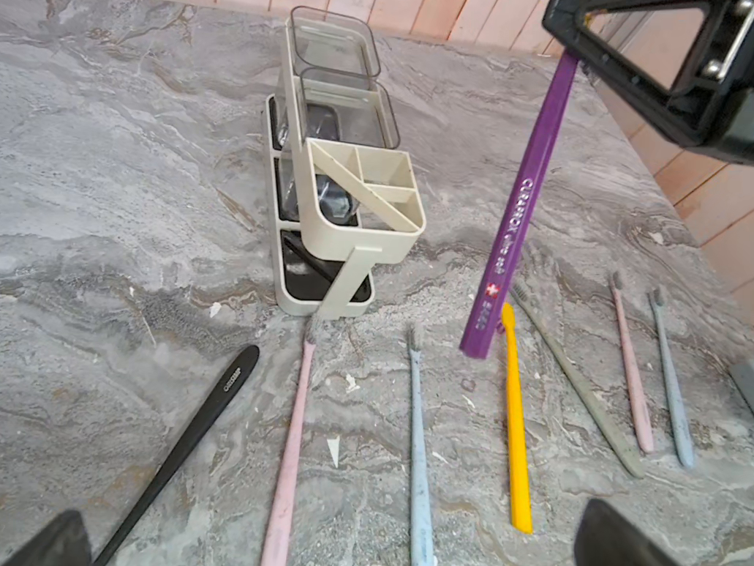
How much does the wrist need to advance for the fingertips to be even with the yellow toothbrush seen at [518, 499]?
Around 18.2 cm forward.
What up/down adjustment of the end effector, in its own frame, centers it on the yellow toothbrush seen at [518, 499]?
Move the gripper 23.2 cm down.
